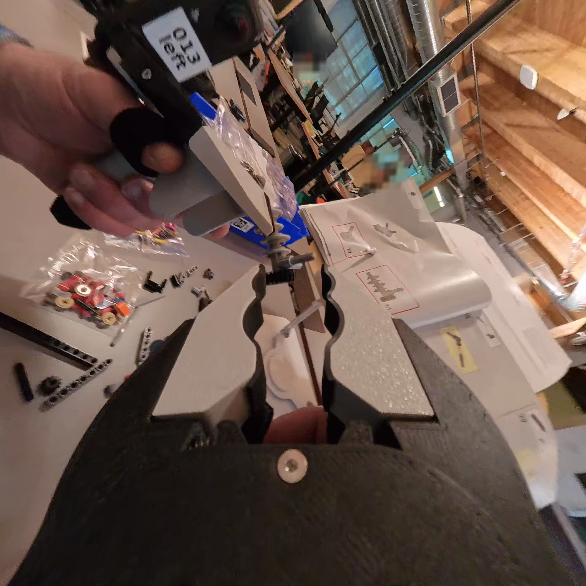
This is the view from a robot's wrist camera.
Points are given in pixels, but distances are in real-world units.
Between the spot at pixel <20, 87> and the spot at pixel <179, 388>, the distance is 20.3 centimetres.
Checking the spot at pixel <402, 354> against the spot at pixel <306, 332>, the farther from the camera turns out to be the spot at pixel <306, 332>.
The spot at pixel <20, 87> lies at roughly 14.4 centimetres from the camera.
The camera's distance to the spot at pixel <179, 388> comes out to 6.9 centimetres.
